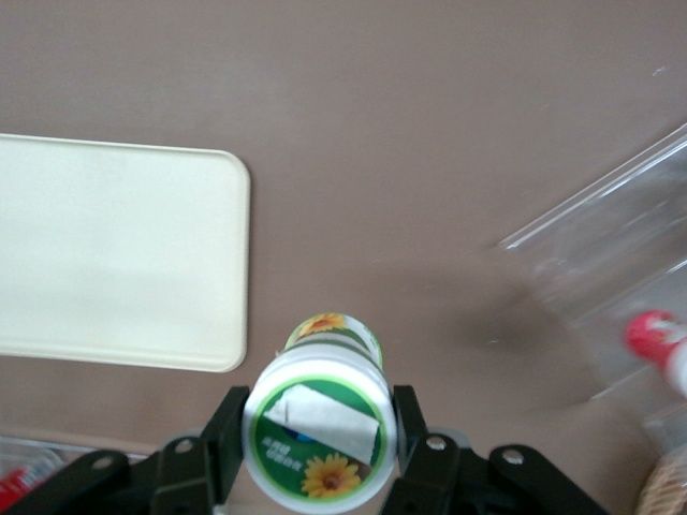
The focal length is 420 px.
depth at the tray at (118, 258) - 49.5 cm
range the spot at (214, 322) to the tray at (118, 258) - 13.8 cm
the spot at (276, 411)–the green gum at (320, 436) distance - 1.6 cm
lens-to-spot at (96, 202) distance - 48.4 cm
the green gum at (320, 436) z-depth - 13.4 cm
distance from camera to the spot at (404, 201) - 47.7 cm
